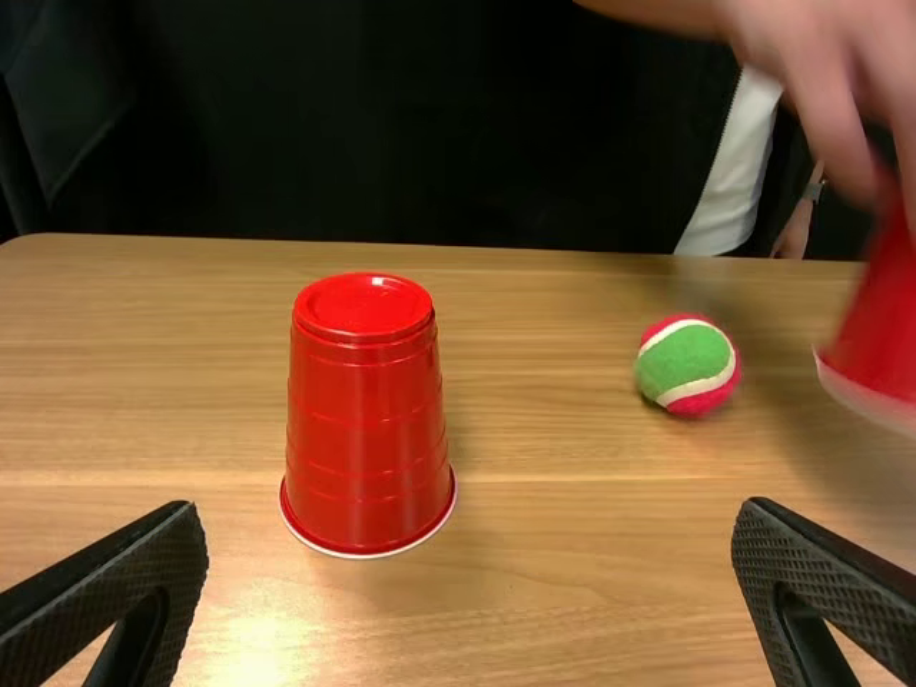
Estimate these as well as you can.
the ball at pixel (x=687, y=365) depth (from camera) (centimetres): 35.0
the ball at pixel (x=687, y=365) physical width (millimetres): 64
